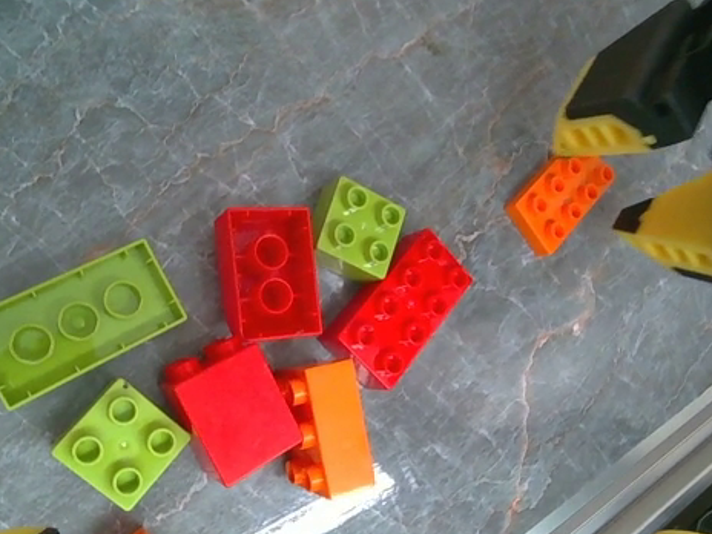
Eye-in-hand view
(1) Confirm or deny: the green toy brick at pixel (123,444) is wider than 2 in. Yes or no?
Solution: No.
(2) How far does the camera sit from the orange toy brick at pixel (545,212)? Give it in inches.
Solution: 11.3 in.
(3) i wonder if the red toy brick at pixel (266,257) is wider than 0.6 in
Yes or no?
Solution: Yes.
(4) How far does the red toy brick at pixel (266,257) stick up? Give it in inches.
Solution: 0.9 in.
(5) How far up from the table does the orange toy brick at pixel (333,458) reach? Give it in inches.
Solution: 1.3 in.
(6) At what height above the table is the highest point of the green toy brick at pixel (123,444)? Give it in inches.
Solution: 1.0 in.
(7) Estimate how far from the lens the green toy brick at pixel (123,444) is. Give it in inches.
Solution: 7.7 in.
